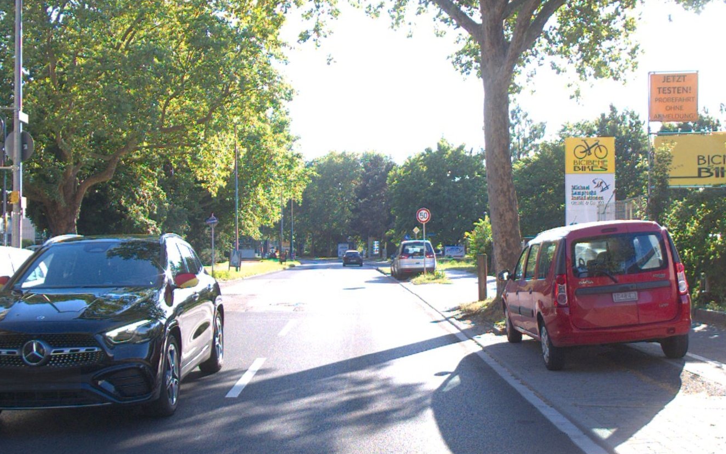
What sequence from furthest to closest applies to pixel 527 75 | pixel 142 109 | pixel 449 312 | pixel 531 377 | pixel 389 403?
pixel 142 109 → pixel 527 75 → pixel 449 312 → pixel 531 377 → pixel 389 403

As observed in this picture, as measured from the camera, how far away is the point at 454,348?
13.0m

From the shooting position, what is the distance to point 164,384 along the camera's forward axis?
7785mm

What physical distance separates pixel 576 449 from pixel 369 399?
2.48 meters

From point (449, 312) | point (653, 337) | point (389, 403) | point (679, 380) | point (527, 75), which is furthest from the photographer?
point (527, 75)

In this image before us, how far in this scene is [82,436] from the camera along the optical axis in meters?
7.07

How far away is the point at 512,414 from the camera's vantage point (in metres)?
7.97

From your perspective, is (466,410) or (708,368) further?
(708,368)

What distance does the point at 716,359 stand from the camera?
33.4 ft

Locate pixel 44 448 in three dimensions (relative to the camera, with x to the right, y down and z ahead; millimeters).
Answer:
(-2452, 1625, 6845)

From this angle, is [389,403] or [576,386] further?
[576,386]

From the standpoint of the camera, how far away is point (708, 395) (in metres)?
8.36

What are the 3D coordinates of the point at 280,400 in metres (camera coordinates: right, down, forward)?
(-0.78, 1.57, 8.39)

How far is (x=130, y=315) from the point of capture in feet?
25.4

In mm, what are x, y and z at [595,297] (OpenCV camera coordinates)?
(2642, 755, 10021)

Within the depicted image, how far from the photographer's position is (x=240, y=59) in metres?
41.5

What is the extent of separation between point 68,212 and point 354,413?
134 feet

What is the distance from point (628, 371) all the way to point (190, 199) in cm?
6252

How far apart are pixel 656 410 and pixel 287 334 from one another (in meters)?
8.10

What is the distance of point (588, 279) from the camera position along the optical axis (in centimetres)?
1002

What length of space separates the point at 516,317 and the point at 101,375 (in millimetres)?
7003

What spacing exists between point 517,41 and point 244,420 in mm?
10690

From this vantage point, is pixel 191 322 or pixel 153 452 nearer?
pixel 153 452
